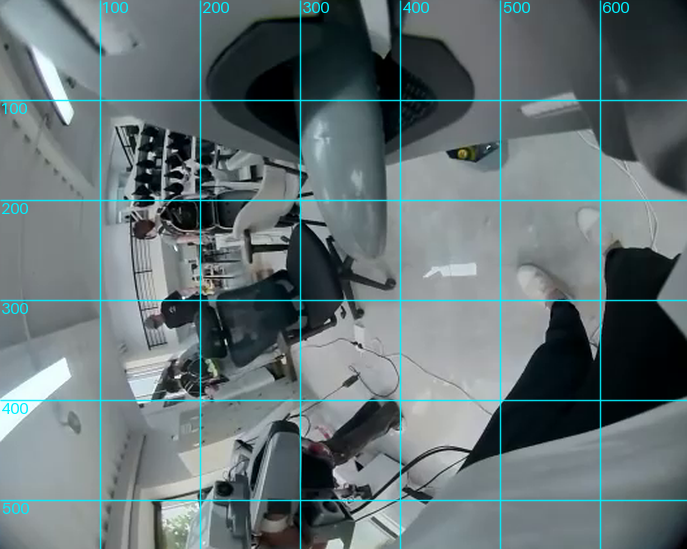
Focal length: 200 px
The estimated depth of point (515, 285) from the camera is two feet.
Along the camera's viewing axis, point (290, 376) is nine feet out.
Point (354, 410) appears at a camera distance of six feet.
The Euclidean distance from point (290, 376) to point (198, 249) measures nine feet.
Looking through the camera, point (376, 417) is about four feet away.
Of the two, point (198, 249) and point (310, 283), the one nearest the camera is point (310, 283).
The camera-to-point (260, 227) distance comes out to three feet.
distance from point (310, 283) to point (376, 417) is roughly three feet
